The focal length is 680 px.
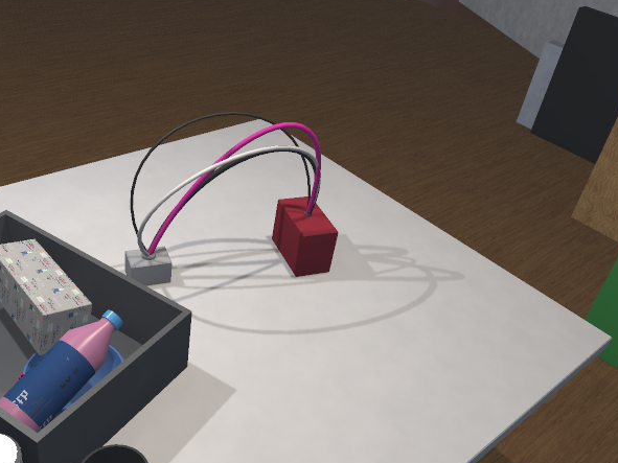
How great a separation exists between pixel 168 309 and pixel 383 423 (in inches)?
14.71

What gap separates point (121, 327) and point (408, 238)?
0.67 meters

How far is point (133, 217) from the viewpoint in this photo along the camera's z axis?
114.6cm

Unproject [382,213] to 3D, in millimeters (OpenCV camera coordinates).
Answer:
(166, -40, 1552)

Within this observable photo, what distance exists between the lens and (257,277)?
129.0cm

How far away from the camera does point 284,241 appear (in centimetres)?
133.6

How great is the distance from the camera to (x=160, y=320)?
103.9 cm

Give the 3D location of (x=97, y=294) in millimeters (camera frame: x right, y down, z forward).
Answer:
(-347, 103, 1093)

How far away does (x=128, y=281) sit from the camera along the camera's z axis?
103.7cm

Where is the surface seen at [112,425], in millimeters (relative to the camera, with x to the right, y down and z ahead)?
(-275, 272, 928)

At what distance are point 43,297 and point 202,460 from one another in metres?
0.33

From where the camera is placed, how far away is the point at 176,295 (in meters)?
1.21

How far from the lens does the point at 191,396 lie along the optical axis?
3.368ft

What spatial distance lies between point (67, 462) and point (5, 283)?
31.0cm

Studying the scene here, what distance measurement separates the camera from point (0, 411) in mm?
804

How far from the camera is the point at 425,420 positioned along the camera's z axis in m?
1.07
